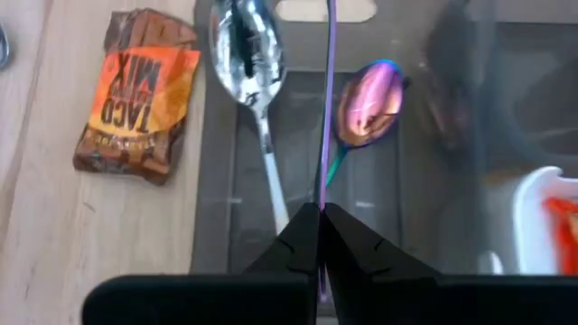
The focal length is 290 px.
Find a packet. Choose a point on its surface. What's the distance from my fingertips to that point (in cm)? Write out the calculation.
Where the fingertips would meet: pixel (318, 214), depth ≈ 10.9 cm
Packet: pixel (131, 136), depth ≈ 20.2 cm
Forward = object depth - fingertip depth = 20.2 - 10.9 = 9.3 cm
Right of the fingertips ≈ -12.1 cm
Down from the fingertips ≈ -3.8 cm
Distance = sqrt(forward^2 + right^2 + down^2) = sqrt(9.3^2 + (-12.1)^2 + (-3.8)^2) = 15.7 cm
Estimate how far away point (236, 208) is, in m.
0.207
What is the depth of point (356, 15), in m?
0.235
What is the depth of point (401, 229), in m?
0.203
